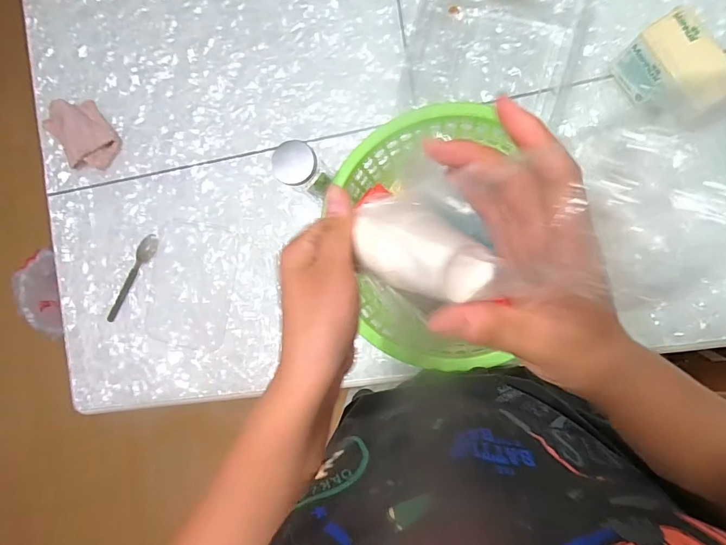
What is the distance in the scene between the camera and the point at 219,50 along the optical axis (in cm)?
65.9

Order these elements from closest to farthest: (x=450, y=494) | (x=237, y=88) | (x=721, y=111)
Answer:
(x=450, y=494) → (x=721, y=111) → (x=237, y=88)

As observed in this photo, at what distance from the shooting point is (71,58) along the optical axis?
2.325 ft

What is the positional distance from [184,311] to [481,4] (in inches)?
25.73

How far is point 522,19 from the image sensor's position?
574 millimetres

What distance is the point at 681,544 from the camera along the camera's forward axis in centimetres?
17.6

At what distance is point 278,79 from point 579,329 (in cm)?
60.8

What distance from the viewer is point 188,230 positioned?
2.168 ft

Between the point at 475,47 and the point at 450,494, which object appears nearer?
the point at 450,494

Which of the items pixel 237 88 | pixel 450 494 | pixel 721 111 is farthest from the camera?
pixel 237 88

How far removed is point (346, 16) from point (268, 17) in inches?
5.12

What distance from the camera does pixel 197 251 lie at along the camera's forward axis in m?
0.656

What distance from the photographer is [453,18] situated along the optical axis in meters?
0.594

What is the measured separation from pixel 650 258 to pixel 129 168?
82.5 cm

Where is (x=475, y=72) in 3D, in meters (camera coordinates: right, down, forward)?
(0.166, -0.296, 0.592)

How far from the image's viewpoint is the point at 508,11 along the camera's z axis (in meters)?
0.578

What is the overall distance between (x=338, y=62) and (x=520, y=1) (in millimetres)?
275

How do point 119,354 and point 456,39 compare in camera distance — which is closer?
point 456,39

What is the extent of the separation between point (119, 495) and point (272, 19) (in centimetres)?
215.2

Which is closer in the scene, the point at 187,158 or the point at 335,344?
the point at 335,344

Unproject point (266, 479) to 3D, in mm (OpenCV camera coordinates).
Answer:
(-61, 130, 252)

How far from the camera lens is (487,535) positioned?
200 millimetres

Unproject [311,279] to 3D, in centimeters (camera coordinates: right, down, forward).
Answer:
(-3.4, 0.4, 26.0)
